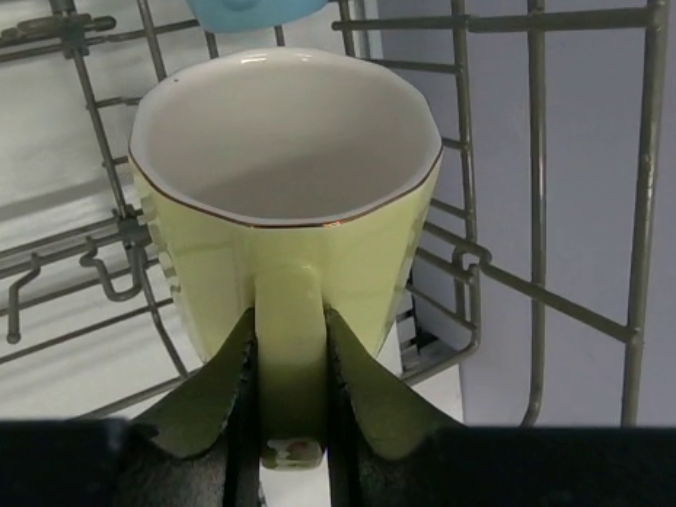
Q: Between the pale yellow-green china mug at (283, 140) and point (621, 305), which is nearer the lens?
A: The pale yellow-green china mug at (283, 140).
